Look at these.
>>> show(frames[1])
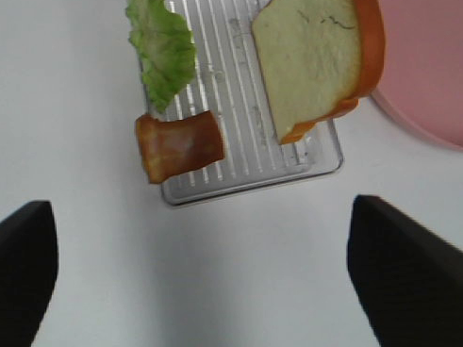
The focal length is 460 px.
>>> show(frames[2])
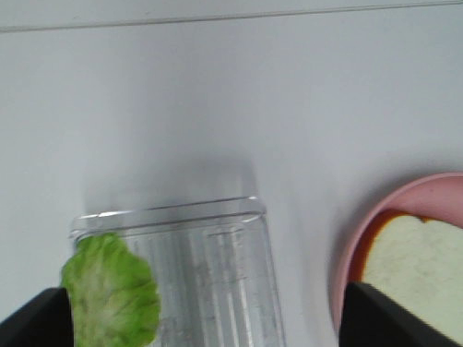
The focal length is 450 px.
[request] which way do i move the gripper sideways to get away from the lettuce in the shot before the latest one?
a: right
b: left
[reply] a
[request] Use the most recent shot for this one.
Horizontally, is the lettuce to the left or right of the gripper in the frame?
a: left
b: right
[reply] a
